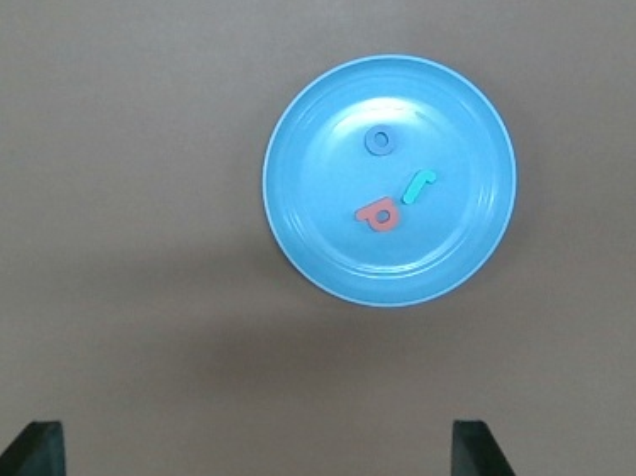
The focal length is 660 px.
[INFO] camera range to the spot at pixel (348, 287): 53.0 cm
[INFO] camera range to the spot at pixel (389, 248): 53.7 cm
[INFO] the spot at pixel (2, 231) distance from viewpoint: 52.6 cm
[INFO] distance camera to the spot at pixel (614, 38): 52.2 cm
[INFO] estimated depth of the spot at pixel (341, 371): 56.1 cm
